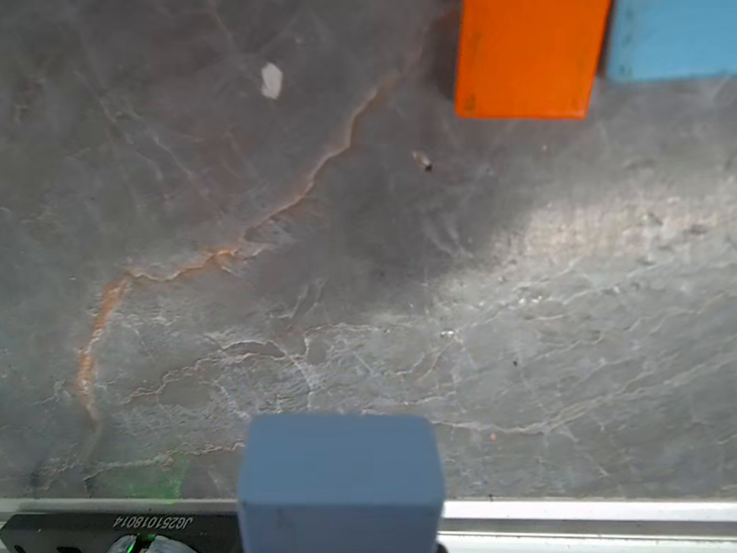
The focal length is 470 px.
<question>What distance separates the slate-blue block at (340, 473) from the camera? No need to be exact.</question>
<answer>It's 6 cm away.</answer>
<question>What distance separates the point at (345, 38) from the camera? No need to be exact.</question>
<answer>It's 12 cm away.</answer>
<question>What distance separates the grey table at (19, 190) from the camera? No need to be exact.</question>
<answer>It's 15 cm away.</answer>
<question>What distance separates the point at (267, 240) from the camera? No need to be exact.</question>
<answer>It's 15 cm away.</answer>
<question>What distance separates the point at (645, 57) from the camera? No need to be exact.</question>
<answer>It's 10 cm away.</answer>
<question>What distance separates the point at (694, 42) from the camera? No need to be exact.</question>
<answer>It's 10 cm away.</answer>
